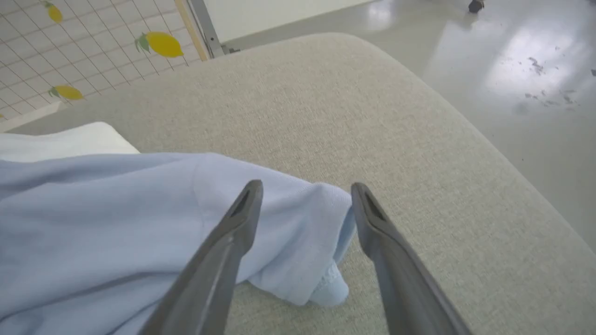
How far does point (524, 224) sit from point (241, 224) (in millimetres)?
205

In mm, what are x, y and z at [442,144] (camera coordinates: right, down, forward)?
(131, -20, 211)

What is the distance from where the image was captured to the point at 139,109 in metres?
0.265

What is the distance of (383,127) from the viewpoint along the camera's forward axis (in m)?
0.226

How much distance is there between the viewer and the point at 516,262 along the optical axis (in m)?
0.150

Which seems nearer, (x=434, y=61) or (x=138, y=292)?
(x=138, y=292)

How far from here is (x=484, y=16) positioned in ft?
3.373

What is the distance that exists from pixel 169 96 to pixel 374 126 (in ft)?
0.789

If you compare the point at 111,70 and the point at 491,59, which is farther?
the point at 491,59

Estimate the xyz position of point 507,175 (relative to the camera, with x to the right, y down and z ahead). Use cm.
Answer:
(17.4, 0.8, 19.0)

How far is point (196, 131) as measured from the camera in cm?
23.0

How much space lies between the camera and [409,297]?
0.062m

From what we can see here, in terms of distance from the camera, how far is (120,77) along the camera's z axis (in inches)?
27.66

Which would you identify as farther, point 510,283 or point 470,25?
point 470,25

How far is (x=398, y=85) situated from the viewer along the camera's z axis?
26.6 centimetres

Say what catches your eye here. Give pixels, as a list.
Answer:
- shiny floor [535, 70]

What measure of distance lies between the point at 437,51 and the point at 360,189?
1.082 metres

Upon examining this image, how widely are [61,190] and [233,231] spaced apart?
15.7 cm
